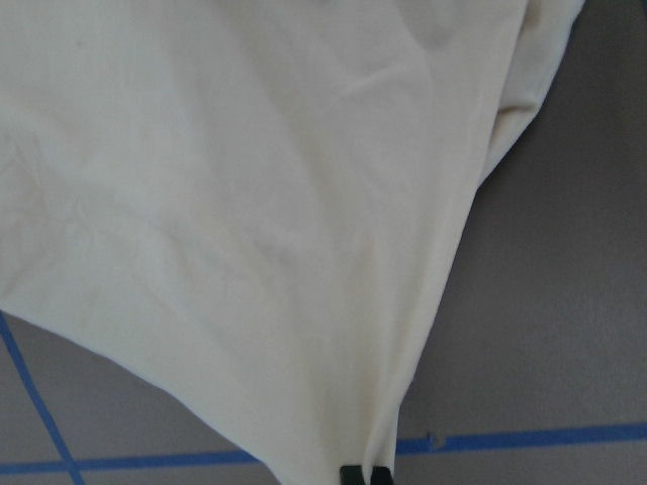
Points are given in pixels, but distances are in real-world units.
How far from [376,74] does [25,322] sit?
0.288 meters

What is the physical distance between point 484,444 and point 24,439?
1.118 ft

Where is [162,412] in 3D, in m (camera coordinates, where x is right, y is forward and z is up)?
(-0.110, 0.318, -0.117)

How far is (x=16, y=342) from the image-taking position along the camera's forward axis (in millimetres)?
333

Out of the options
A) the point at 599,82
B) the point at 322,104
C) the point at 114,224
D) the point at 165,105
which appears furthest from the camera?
the point at 114,224

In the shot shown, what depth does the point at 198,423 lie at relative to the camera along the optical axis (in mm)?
313

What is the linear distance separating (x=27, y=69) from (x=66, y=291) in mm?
134

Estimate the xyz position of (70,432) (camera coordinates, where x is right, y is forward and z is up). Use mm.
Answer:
(-189, 346, -143)

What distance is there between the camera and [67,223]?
0.289 metres

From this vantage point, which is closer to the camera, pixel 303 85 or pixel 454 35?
pixel 454 35

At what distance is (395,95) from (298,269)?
98 millimetres

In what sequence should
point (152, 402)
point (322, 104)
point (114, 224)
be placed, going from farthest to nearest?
point (152, 402) → point (114, 224) → point (322, 104)

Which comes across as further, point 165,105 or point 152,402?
point 152,402

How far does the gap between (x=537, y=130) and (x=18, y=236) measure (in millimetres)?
311

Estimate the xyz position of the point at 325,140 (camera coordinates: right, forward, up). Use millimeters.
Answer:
(0, 231, 49)

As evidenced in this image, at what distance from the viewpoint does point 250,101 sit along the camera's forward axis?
0.777 ft

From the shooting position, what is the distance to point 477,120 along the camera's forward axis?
0.205 m

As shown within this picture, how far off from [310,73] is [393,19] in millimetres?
45

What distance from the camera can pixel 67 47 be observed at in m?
0.258

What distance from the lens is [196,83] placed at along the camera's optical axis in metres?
0.242

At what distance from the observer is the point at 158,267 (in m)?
0.269

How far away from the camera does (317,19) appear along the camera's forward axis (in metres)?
0.218

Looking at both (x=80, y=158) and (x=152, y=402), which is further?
(x=152, y=402)
